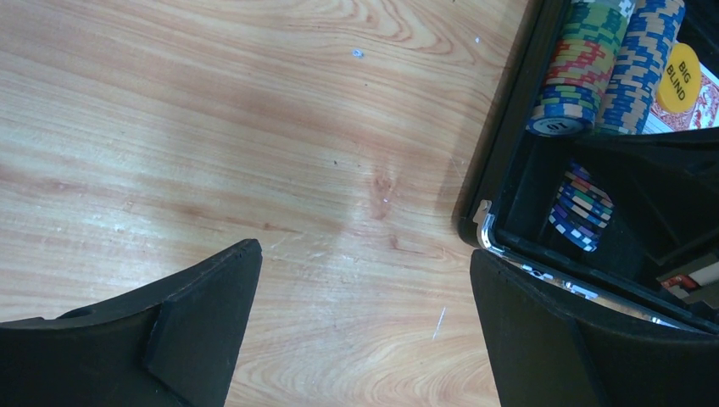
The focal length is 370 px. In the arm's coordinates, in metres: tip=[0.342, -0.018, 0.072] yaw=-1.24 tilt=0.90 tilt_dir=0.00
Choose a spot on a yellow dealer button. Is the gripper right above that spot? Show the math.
Yellow dealer button: at (680, 84)
Where the gripper would land: (323, 235)
Offset right in the picture ≈ 0.251 m
Offset up in the picture ≈ 0.106 m
Picture right, in the arm's axes = (cos(yaw), sin(yaw)) = (cos(-1.24), sin(-1.24)) = (0.325, -0.946)
Picture up, in the arm's axes = (-sin(yaw), cos(yaw)) = (0.946, 0.325)
Move = offset right · picture right + offset up · picture up = 0.251 · (0.325, -0.946) + 0.106 · (0.946, 0.325) = (0.182, -0.203) m
Goal = tip + move = (0.342, -0.018) + (0.182, -0.203) = (0.524, -0.221) m
Length of the move = √(0.182² + (-0.203)²) = 0.273 m
Lined up (within 0.02 m)? 0.273 ≥ 0.02, so no
